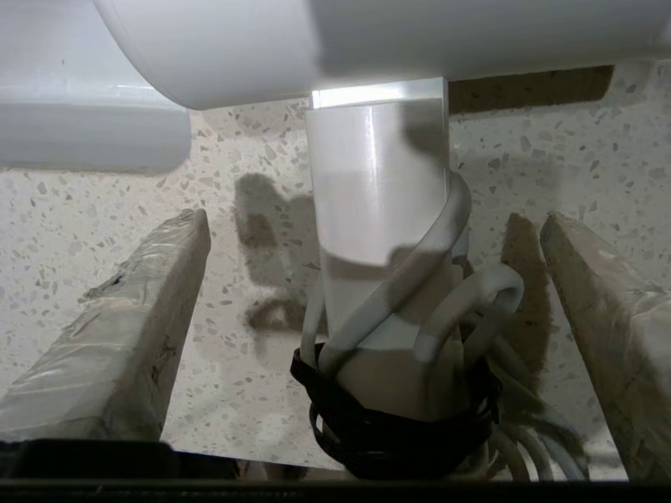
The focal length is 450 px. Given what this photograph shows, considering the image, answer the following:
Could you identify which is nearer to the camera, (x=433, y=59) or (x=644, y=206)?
(x=433, y=59)

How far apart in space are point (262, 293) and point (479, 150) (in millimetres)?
95

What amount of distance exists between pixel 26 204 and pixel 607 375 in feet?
0.668

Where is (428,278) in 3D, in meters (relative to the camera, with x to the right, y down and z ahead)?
(0.023, 0.007, 0.111)

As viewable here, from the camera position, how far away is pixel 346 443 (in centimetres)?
11.9

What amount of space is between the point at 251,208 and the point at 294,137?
0.100 ft

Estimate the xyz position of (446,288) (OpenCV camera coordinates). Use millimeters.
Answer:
(28, 9, 114)

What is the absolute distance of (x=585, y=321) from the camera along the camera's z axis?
0.104m

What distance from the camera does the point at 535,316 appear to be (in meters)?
0.166

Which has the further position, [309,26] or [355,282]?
[355,282]

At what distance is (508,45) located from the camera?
0.095 metres

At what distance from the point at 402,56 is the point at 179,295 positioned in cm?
7.4

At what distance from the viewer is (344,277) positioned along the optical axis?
0.115m

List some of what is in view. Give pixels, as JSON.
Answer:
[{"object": "white cord", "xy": [450, 307]}, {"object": "black tie", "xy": [393, 434]}]

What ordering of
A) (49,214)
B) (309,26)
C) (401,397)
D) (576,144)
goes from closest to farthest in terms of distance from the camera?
(309,26) < (401,397) < (576,144) < (49,214)

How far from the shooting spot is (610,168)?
144mm

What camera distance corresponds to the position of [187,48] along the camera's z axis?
95 millimetres

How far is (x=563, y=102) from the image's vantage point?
140mm
